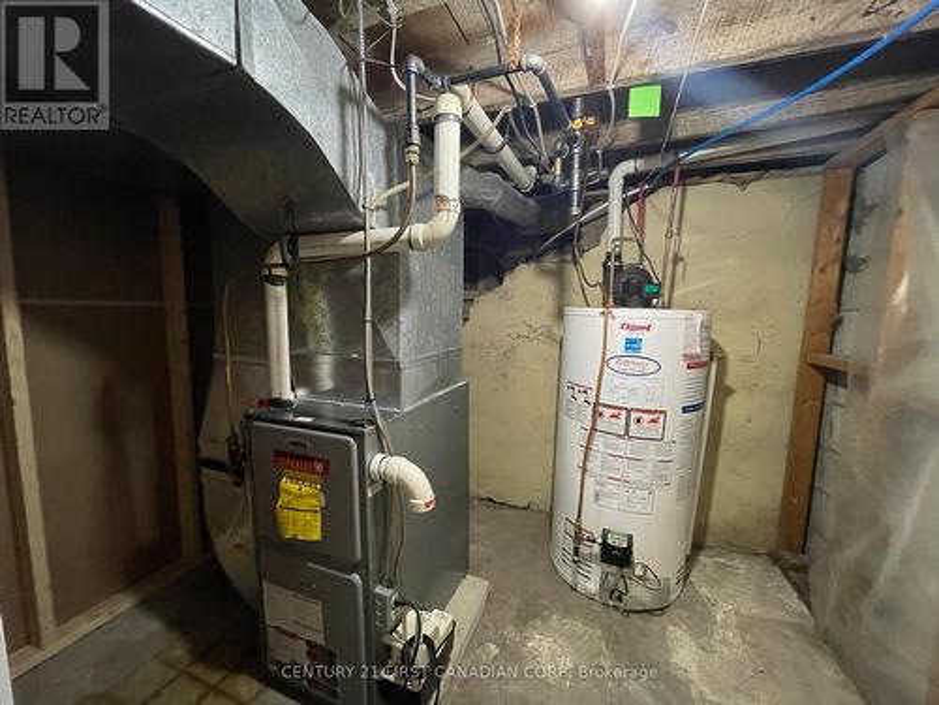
the white water heater breadth: 0.55 m.
the wooden plank at (x=810, y=346) max extent: 1.69 m.
deeper object, the wooden plank at (x=810, y=346) vs the white drain pipe at (x=355, y=243): The wooden plank.
